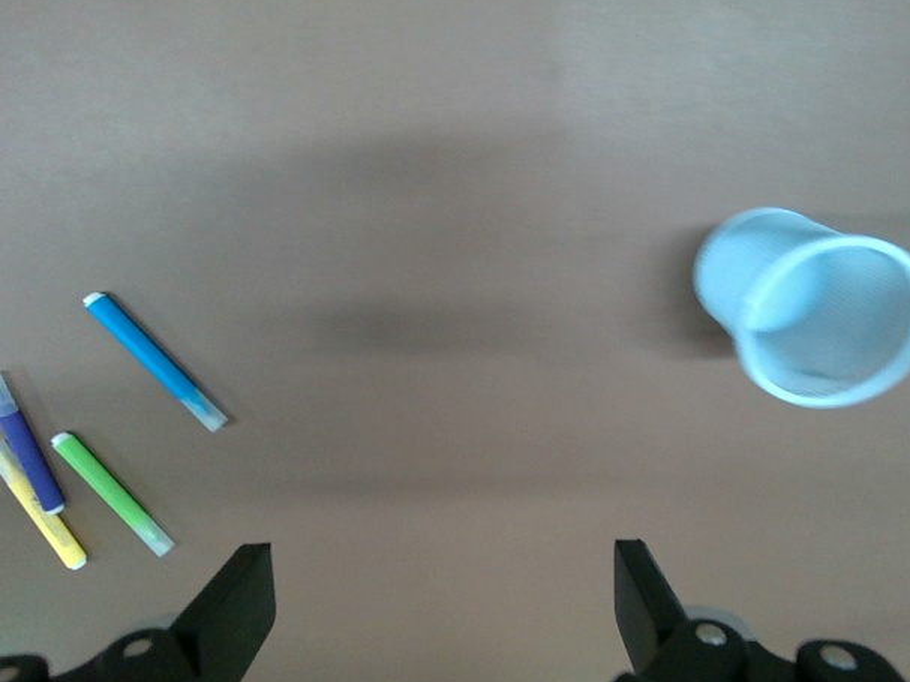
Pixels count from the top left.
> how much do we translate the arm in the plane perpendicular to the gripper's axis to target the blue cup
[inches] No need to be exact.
9 inches to the right, 2 inches up.
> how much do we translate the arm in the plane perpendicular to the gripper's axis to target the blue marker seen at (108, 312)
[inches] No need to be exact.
10 inches to the left, 2 inches up.
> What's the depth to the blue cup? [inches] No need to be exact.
14 inches.
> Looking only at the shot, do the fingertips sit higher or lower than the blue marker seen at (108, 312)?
Lower.
